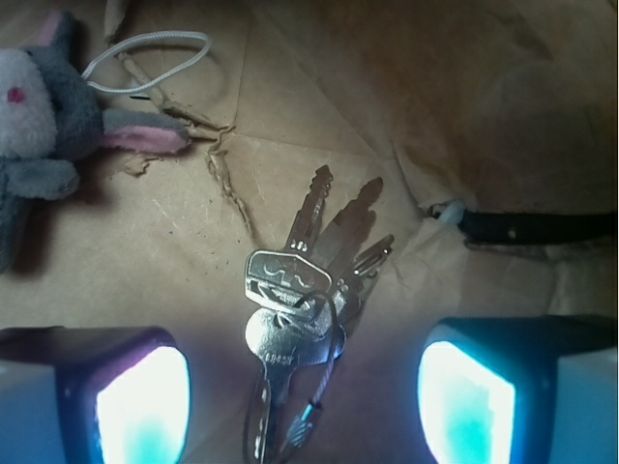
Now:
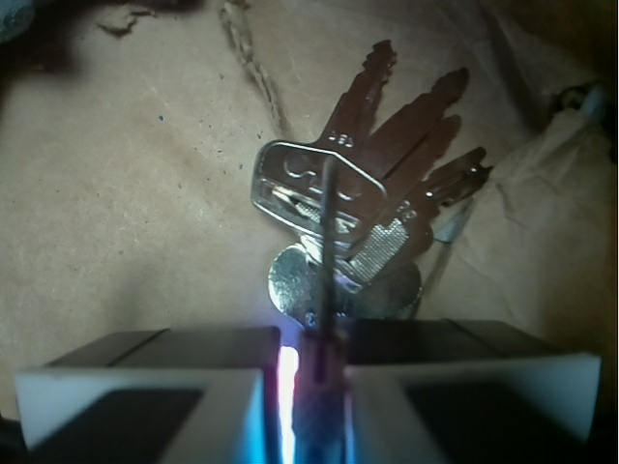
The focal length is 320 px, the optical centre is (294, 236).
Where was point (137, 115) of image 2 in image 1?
[155, 232]
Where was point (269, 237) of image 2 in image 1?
[248, 309]
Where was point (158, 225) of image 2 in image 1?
[174, 307]
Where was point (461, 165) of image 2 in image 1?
[377, 249]
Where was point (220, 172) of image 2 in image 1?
[213, 267]
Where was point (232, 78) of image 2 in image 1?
[218, 202]
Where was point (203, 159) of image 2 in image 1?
[202, 259]
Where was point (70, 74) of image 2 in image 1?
[104, 205]
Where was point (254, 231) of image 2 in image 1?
[239, 306]
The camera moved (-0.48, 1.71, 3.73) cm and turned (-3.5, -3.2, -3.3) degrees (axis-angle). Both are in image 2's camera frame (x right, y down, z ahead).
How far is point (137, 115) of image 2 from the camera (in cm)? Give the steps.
Match in image 1: (155, 232)
Lens distortion: small
Without the rotation = (155, 232) rotated by (3.5, 3.2, 3.3) degrees = (176, 205)
Disparity in y = 205 − 115 = 90 px
Pixels from centre = 205 − 236 = -31 px
Depth = (focal length × move down − pixels from centre × move ahead) ÷ disparity = (320 × 1.71 − (-31) × 3.73) ÷ 90 = (547.2 − (-115.63)) ÷ 90 = 662.83 ÷ 90 = 7.4 cm
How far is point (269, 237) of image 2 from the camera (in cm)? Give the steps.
Match in image 1: (248, 309)
Lens distortion: small
Without the rotation = (248, 309) rotated by (3.5, 3.2, 3.3) degrees = (263, 286)
Disparity in y = 286 − 237 = 49 px
Pixels from centre = 286 − 236 = 50 px
Depth = (focal length × move down − pixels from centre × move ahead) ÷ disparity = (320 × 1.71 − 50 × 3.73) ÷ 49 = (547.2 − 186.5) ÷ 49 = 360.7 ÷ 49 = 7.4 cm
